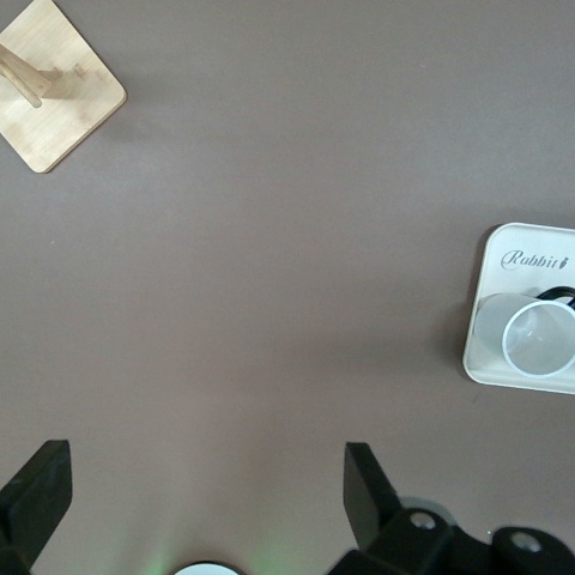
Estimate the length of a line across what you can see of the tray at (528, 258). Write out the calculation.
Actual size: about 22.3 cm
Opposite edges: (537, 390), (556, 228)
Apparent size = sqrt((556 - 537)^2 + (390 - 228)^2) = 163 px
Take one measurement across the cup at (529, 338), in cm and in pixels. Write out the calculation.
Actual size: about 9.7 cm
Opposite edges: (529, 296), (529, 376)
Apparent size = 376 - 296 = 80 px
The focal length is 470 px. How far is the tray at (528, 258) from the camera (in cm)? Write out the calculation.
Depth = focal length * actual size / apparent size = 470 * 22.3 / 163 = 64.3 cm
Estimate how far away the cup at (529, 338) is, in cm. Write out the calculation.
Depth = focal length * actual size / apparent size = 470 * 9.7 / 80 = 57.0 cm
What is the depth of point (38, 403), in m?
0.67
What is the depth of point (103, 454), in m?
0.68
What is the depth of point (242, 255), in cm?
62.8
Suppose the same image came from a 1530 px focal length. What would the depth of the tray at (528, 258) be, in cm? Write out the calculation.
Depth = focal length * actual size / apparent size = 1530 * 22.3 / 163 = 209.3 cm
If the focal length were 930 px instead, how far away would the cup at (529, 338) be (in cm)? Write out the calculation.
Depth = focal length * actual size / apparent size = 930 * 9.7 / 80 = 112.8 cm
